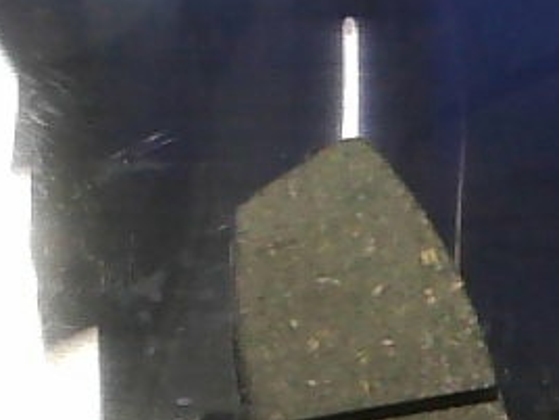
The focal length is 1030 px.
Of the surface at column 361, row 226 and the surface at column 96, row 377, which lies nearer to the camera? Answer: surface at column 361, row 226
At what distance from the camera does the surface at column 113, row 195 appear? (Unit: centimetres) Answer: 42.4
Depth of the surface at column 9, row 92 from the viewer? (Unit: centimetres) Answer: 47.1
